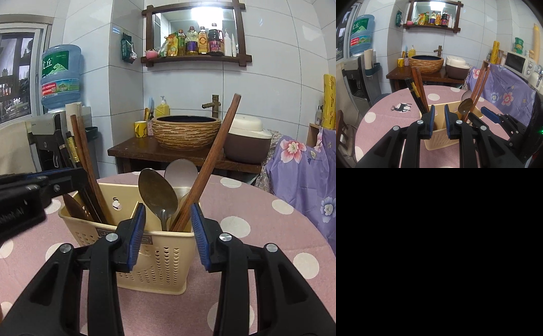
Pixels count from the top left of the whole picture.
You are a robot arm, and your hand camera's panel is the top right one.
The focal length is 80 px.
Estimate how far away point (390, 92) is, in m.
0.82
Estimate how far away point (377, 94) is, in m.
0.71
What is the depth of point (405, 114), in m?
0.32
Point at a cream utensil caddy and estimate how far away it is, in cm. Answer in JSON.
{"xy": [439, 141], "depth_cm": 16.5}
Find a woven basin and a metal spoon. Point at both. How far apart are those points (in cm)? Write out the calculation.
Woven basin: pixel (426, 64), depth ≈ 68.0 cm
Metal spoon: pixel (465, 104), depth ≈ 16.3 cm
Offset across the image ≈ 29.0 cm
Depth offset = 68.0 - 16.3 = 51.7 cm
Distance = √(offset across the image² + depth offset²) = √(29.0² + 51.7²) = 59.3 cm
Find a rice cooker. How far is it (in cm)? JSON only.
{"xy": [456, 68], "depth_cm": 65.6}
